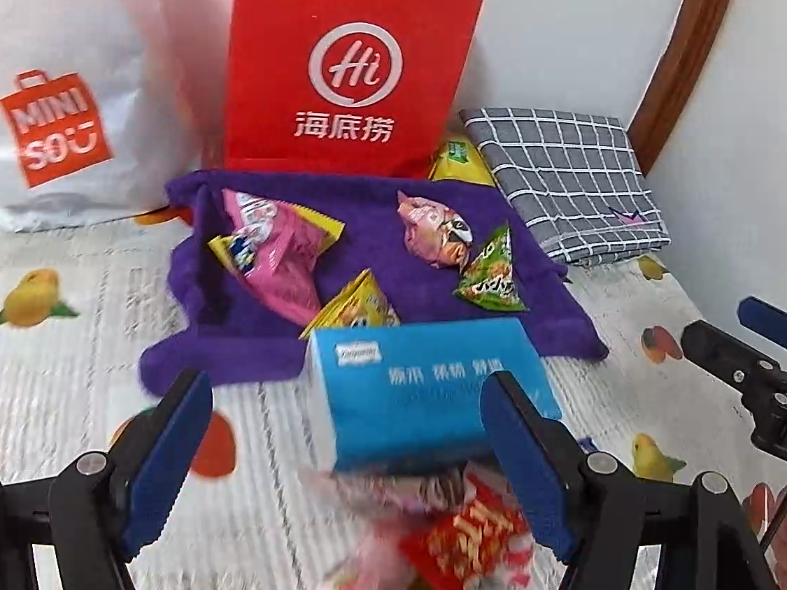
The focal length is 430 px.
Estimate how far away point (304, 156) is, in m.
0.418
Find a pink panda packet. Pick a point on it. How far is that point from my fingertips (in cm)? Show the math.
Where the fingertips would meet: pixel (346, 375), depth: about 13.1 cm
Pink panda packet: pixel (274, 246), depth: about 30.2 cm
Ahead = object depth - fingertip depth = 30.2 - 13.1 = 17.1 cm
Right of the fingertips: about -5.2 cm
Down from the fingertips: about -4.7 cm
Total distance = sqrt(ahead^2 + right^2 + down^2) = sqrt(17.1^2 + (-5.2)^2 + (-4.7)^2) = 18.5 cm
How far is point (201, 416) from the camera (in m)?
0.102
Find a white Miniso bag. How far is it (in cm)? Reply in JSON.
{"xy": [37, 22], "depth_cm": 20.8}
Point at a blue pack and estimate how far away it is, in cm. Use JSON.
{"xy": [394, 394], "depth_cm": 23.1}
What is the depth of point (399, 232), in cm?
43.0
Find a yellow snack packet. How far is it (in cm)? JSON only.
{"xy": [457, 161], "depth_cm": 48.8}
